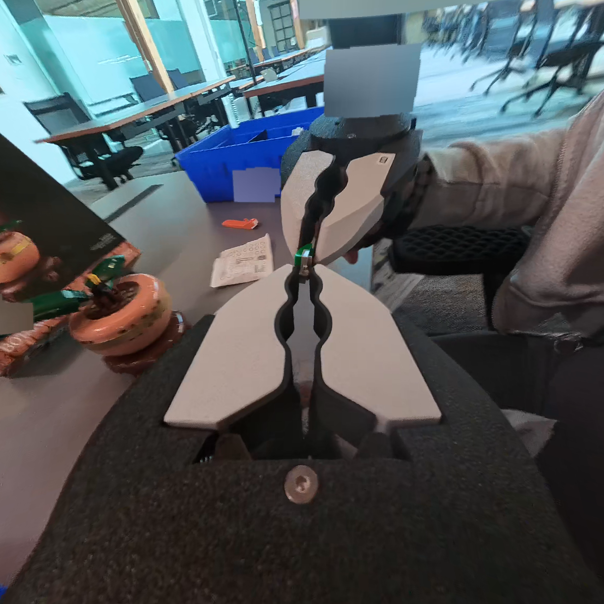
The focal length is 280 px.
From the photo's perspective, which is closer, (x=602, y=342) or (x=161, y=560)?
(x=161, y=560)

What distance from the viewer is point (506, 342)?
0.35 meters

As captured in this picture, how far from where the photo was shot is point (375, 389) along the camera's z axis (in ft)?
0.23

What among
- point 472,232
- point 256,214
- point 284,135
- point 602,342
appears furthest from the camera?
point 284,135

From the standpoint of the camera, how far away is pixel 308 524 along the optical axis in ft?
0.15

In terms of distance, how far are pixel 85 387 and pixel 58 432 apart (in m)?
0.04

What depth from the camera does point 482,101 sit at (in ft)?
9.95

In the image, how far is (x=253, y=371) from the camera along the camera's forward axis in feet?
0.25

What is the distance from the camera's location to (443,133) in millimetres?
2578

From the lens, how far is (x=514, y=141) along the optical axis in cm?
27.6

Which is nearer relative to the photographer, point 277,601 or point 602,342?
point 277,601

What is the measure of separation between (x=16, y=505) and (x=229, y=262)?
0.28 metres

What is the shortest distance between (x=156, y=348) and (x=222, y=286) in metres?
0.12

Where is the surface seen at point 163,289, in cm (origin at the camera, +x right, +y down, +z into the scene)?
(-12.8, -1.3, 26.1)

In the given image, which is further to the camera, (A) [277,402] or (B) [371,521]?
(A) [277,402]

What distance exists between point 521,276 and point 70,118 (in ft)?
12.05

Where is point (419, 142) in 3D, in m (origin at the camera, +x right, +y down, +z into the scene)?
(0.074, -0.103, 0.176)

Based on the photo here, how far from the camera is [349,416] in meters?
0.07

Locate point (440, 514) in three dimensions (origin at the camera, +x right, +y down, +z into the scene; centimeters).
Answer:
(2.2, 3.4, 4.8)

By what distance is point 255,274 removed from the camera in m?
0.35

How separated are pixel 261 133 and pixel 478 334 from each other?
23.23 inches

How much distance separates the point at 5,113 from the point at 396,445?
19.548ft

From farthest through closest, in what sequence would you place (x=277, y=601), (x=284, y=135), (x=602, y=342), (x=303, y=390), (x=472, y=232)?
(x=284, y=135) > (x=472, y=232) > (x=602, y=342) > (x=303, y=390) > (x=277, y=601)
